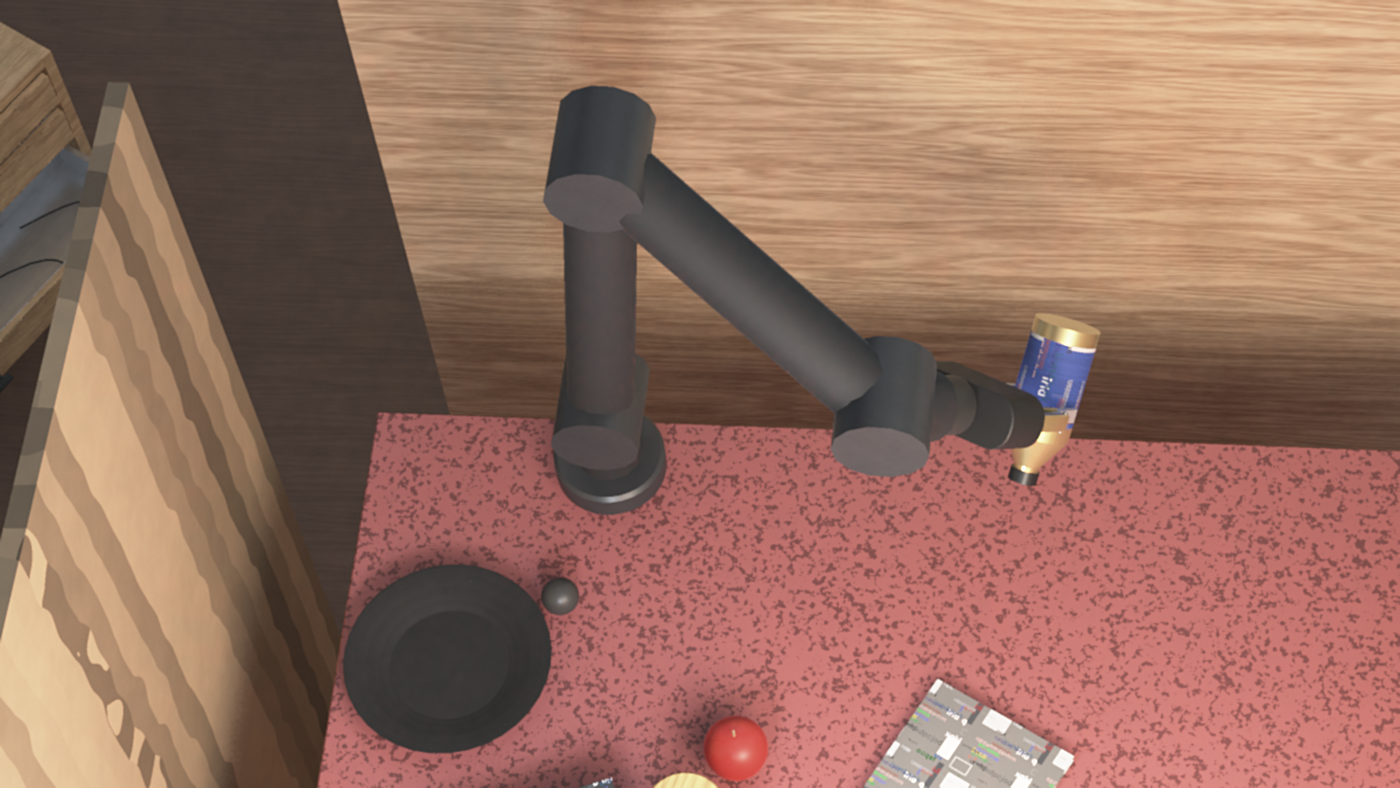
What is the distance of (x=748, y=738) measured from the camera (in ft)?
9.32

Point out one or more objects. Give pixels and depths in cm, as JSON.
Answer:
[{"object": "plate", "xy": [447, 659], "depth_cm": 296.8}, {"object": "bottle", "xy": [1052, 383], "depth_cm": 282.9}]

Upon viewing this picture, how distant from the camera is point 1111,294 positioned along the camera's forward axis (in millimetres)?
3260

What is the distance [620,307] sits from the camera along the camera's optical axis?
2752 mm

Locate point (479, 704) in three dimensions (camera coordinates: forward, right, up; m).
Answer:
(2.939, -0.224, -0.316)

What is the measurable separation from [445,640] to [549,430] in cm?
27.0

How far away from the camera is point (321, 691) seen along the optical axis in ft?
11.65

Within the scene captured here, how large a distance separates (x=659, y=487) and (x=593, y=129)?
0.60m

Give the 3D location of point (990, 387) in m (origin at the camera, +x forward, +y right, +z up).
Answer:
(2.731, 0.275, 0.006)

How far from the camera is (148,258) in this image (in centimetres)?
275.4

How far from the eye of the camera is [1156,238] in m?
3.16

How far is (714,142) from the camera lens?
3073 millimetres

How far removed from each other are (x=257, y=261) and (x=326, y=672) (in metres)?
0.92

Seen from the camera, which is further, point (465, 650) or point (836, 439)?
point (465, 650)

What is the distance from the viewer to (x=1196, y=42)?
2862 mm

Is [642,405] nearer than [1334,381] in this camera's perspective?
Yes

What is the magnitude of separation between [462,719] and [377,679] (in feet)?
0.33

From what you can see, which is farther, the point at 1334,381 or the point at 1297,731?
the point at 1334,381
